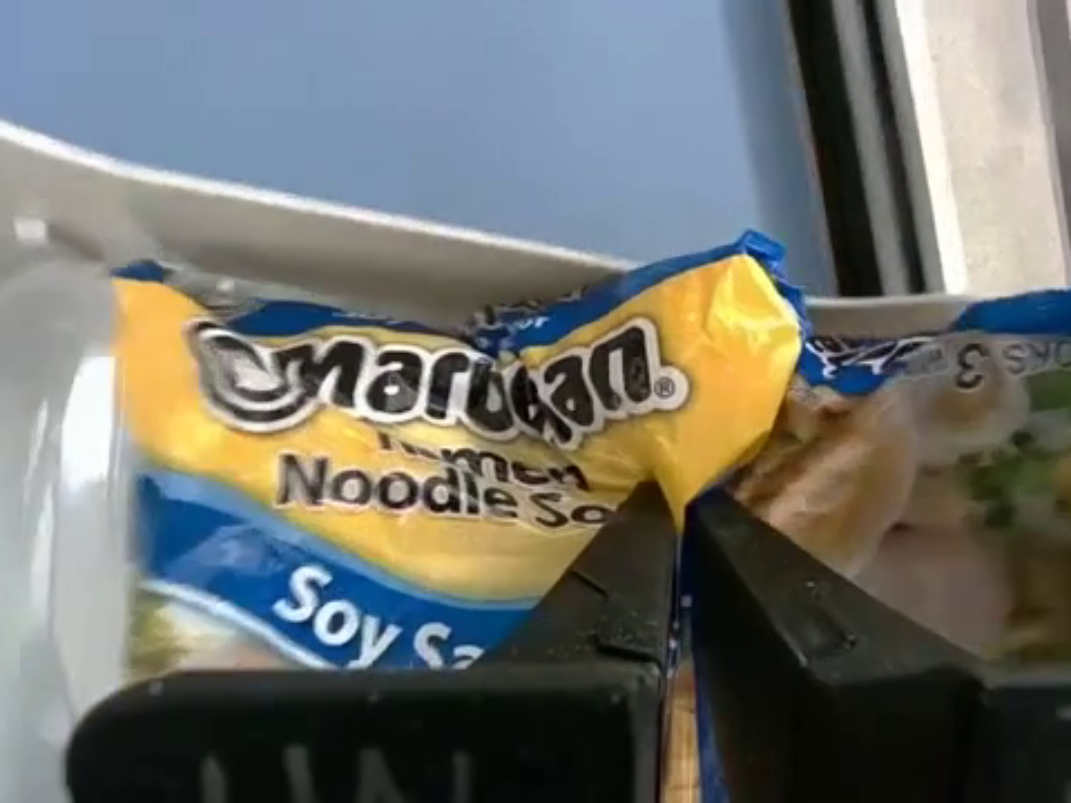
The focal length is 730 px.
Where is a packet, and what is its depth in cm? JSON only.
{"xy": [391, 460], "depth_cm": 10.8}
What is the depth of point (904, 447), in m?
0.111
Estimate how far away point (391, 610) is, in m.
0.105
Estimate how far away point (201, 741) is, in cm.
3.6
